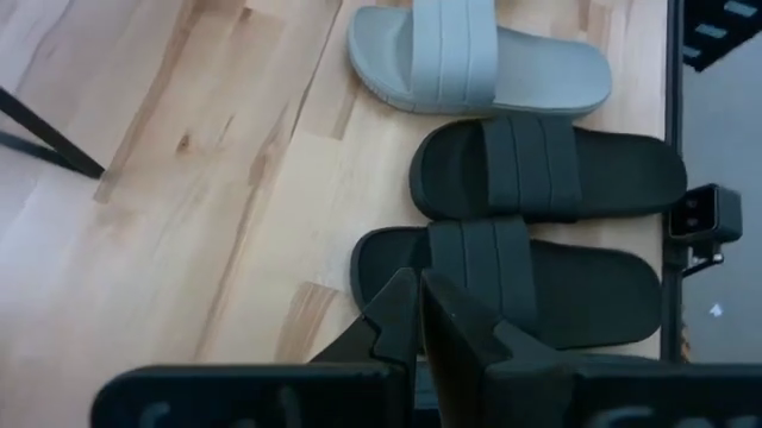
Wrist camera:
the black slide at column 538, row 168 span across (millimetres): 86
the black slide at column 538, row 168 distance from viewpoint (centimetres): 30
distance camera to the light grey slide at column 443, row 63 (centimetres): 32
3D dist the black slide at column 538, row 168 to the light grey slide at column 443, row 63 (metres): 0.12
